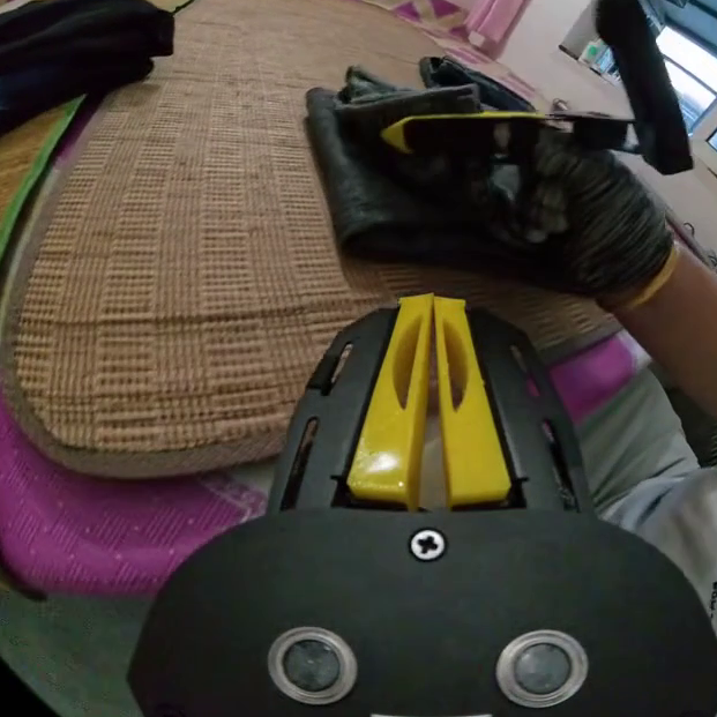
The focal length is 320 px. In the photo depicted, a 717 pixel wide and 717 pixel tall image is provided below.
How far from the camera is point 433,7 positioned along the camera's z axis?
112.7cm

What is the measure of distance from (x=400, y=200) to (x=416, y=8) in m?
2.055

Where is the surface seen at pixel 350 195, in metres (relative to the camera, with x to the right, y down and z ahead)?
(-0.010, -0.124, 0.233)

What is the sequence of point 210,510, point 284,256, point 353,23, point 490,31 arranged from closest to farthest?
point 210,510, point 284,256, point 353,23, point 490,31

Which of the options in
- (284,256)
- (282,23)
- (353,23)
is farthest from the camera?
(353,23)

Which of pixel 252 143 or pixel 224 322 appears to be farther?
pixel 252 143

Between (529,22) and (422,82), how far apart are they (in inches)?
57.15

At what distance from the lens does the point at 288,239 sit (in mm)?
233

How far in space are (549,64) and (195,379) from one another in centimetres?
187.7

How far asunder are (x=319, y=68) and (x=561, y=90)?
1363 millimetres

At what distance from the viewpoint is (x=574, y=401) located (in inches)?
9.87

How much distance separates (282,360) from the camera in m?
0.194

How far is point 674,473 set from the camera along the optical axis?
0.336 m

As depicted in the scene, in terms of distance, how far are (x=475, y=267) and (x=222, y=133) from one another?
282 millimetres

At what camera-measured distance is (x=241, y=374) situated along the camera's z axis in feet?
0.602

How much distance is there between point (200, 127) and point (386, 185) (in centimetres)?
20.8

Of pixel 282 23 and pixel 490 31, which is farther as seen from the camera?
pixel 490 31

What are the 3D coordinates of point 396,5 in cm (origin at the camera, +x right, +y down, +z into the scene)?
(6.6, -193.6, 111.3)

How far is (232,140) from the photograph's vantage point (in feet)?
0.868

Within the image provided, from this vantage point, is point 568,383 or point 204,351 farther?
point 568,383

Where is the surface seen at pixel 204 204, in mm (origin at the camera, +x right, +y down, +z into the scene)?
(-125, -110, 225)

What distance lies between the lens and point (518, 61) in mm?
1088

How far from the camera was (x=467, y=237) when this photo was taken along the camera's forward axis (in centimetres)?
24.1
